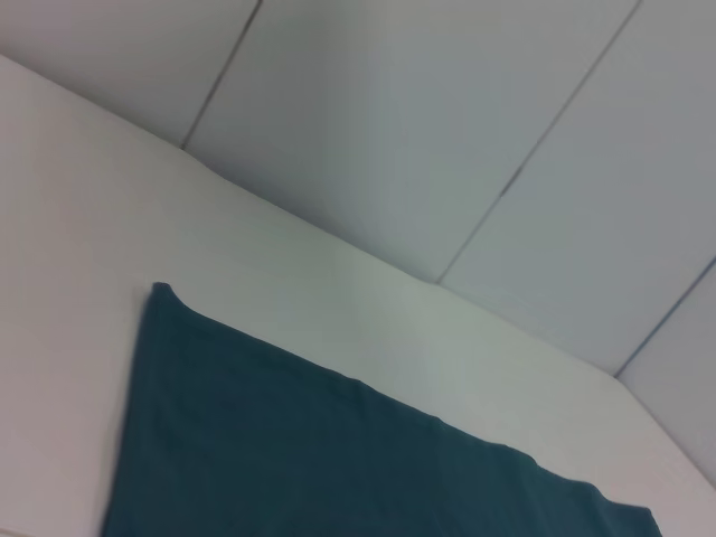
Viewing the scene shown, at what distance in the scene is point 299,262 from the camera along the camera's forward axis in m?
0.733

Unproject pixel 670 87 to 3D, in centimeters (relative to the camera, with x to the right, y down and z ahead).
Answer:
(42.1, -24.5, 90.6)

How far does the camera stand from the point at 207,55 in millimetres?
776

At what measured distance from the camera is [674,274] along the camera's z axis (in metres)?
1.052

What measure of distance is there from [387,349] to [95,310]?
0.304 metres

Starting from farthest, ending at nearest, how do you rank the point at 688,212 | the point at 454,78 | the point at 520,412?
1. the point at 688,212
2. the point at 454,78
3. the point at 520,412

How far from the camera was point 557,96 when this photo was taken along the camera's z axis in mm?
878

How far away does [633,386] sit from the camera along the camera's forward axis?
1099mm

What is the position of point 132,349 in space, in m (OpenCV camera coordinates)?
(-0.138, 0.048, 0.433)

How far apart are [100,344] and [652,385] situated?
91.2 cm

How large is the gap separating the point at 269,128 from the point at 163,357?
1.465 ft

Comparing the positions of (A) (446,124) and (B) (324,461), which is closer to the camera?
(B) (324,461)

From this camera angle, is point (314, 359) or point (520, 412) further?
point (520, 412)

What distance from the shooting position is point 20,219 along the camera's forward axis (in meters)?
0.485

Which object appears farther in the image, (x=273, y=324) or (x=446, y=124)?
(x=446, y=124)

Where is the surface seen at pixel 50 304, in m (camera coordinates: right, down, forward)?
(-0.185, 0.019, 0.424)

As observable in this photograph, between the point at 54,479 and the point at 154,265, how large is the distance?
24.6 centimetres

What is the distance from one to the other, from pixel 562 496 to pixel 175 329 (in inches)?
14.59

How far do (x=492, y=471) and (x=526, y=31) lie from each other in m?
0.534

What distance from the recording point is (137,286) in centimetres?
50.0

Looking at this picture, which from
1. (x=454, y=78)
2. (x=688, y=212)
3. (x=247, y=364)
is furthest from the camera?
(x=688, y=212)

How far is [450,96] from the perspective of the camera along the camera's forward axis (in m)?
0.849

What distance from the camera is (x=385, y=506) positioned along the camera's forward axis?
44.5cm
